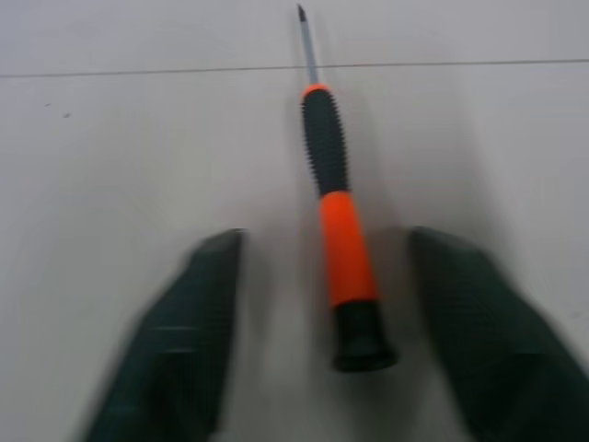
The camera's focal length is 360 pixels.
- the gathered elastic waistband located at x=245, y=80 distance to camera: gathered elastic waistband not found
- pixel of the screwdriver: x=337, y=225
